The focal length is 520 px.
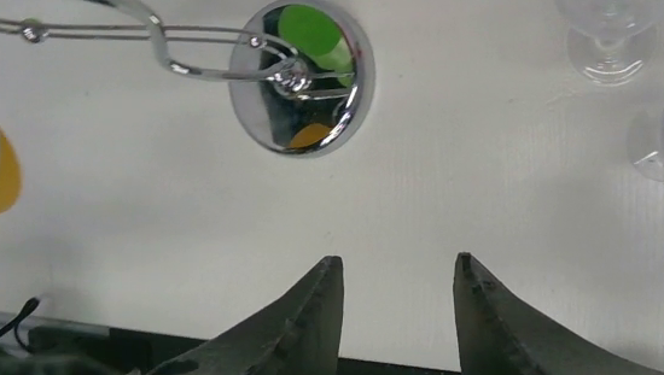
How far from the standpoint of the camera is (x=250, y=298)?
1.794 feet

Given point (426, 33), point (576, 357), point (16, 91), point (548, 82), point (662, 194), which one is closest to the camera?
point (576, 357)

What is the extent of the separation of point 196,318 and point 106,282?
0.444 feet

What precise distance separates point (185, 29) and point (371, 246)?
0.972ft

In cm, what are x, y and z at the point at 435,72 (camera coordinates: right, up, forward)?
(8.9, 9.8, 43.8)

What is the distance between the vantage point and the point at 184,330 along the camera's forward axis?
594 mm

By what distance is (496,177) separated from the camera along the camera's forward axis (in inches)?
16.44

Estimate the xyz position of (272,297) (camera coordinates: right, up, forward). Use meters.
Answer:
(-0.058, -0.111, 0.534)

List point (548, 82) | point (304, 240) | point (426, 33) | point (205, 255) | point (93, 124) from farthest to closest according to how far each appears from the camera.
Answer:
1. point (93, 124)
2. point (205, 255)
3. point (304, 240)
4. point (426, 33)
5. point (548, 82)

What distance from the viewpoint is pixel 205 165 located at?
0.563 metres

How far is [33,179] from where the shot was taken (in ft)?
2.286

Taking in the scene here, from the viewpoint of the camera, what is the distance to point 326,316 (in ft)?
0.364

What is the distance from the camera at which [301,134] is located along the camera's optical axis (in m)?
0.486

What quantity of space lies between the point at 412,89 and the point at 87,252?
44.6cm

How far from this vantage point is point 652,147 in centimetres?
35.8

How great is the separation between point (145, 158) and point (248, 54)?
0.595 feet

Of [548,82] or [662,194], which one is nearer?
[662,194]

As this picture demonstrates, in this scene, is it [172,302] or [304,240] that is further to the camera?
[172,302]

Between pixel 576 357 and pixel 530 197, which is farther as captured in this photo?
pixel 530 197

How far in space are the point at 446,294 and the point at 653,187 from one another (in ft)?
0.620

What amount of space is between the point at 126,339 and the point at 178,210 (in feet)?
0.581

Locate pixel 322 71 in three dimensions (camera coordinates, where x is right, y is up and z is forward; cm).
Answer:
(-0.6, 10.3, 47.0)

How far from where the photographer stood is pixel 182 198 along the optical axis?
0.581m
